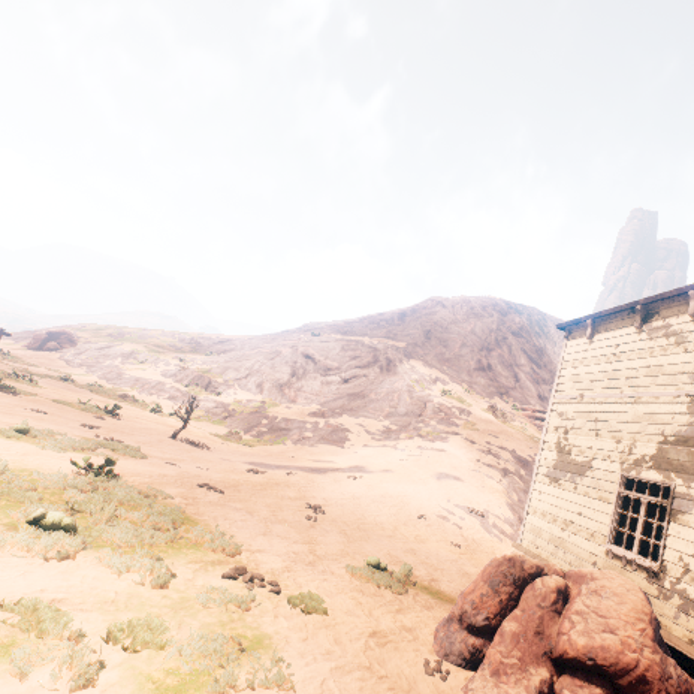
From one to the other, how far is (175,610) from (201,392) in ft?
99.8

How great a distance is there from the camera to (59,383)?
98.5 feet

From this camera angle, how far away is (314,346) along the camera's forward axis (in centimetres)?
4357

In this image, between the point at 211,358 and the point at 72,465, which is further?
the point at 211,358

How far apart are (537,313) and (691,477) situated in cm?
6260

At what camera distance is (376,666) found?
5.91 meters

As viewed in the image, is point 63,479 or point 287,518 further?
point 287,518

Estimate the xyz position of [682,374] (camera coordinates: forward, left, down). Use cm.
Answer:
(861, -640, 55)

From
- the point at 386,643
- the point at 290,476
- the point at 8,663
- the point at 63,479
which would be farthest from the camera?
the point at 290,476

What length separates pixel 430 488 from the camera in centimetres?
1943

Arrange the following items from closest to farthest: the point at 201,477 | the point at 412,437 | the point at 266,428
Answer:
the point at 201,477 < the point at 412,437 < the point at 266,428

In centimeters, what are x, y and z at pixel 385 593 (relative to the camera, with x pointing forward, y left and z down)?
(878, -72, 453)

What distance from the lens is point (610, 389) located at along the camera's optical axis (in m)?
10.5

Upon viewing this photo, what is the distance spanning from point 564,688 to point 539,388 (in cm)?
4665

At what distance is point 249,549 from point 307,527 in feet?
10.9

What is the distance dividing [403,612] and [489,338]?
4685cm

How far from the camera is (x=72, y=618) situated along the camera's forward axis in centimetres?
508

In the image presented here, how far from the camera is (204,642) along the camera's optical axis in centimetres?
530

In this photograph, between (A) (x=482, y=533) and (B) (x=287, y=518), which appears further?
(A) (x=482, y=533)

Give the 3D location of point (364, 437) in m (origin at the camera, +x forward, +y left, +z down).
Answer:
(28.36, -1.10, 5.41)

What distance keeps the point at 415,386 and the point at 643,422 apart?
89.2 feet

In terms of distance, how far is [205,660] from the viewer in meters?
5.08

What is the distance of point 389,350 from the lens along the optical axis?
41.6m
